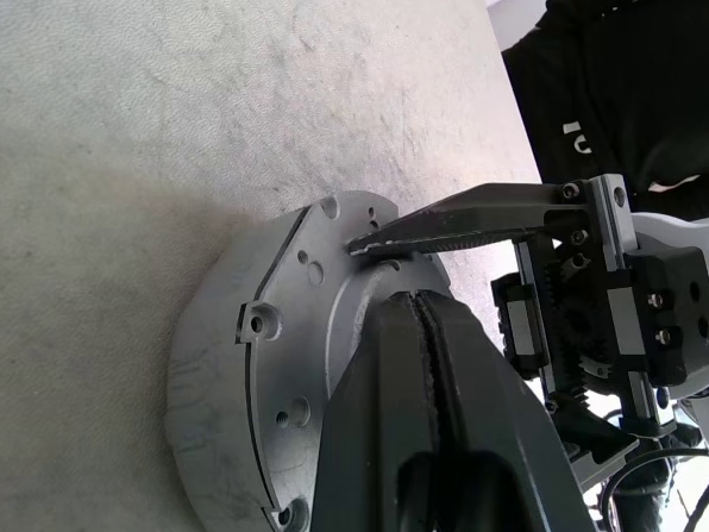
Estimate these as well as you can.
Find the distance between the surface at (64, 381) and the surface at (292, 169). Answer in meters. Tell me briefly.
Around 0.10 meters.
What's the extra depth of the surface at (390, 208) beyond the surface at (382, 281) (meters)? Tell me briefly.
About 0.03 meters.
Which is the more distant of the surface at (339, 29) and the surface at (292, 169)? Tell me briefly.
The more distant is the surface at (339, 29).
